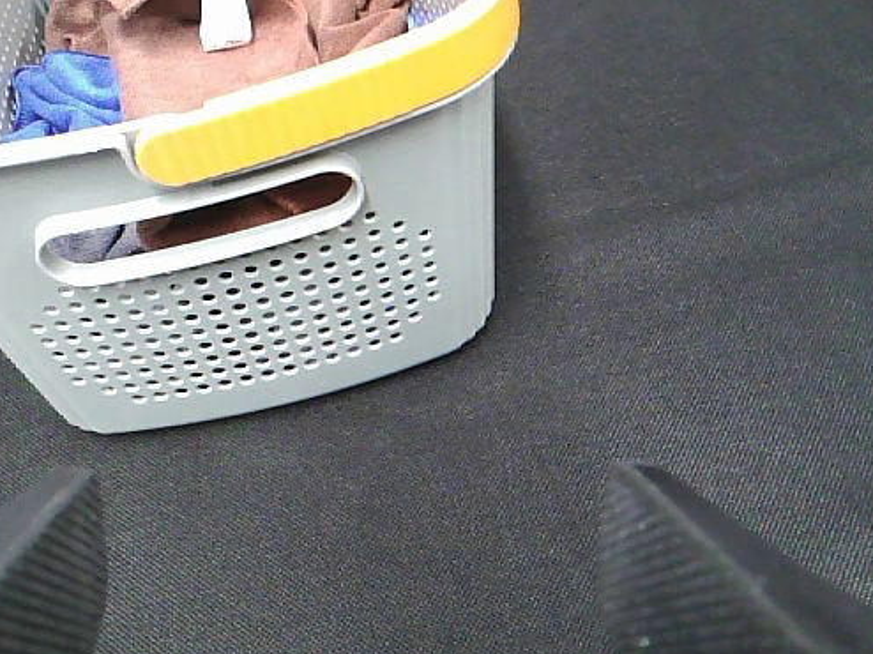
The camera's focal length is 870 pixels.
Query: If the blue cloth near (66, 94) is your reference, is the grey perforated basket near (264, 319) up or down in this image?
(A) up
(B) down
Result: (B)
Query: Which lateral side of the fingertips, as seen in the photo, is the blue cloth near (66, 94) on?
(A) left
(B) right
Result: (A)
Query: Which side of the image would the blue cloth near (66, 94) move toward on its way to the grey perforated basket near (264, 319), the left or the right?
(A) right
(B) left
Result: (A)
